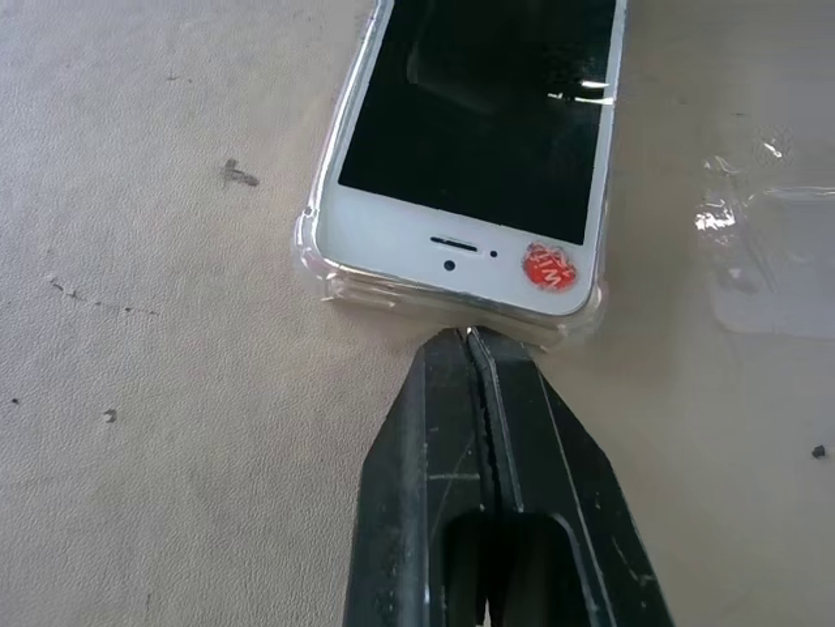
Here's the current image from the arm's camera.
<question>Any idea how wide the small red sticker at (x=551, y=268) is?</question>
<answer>1.1 cm</answer>
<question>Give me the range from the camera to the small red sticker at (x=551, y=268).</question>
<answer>10.2 cm</answer>
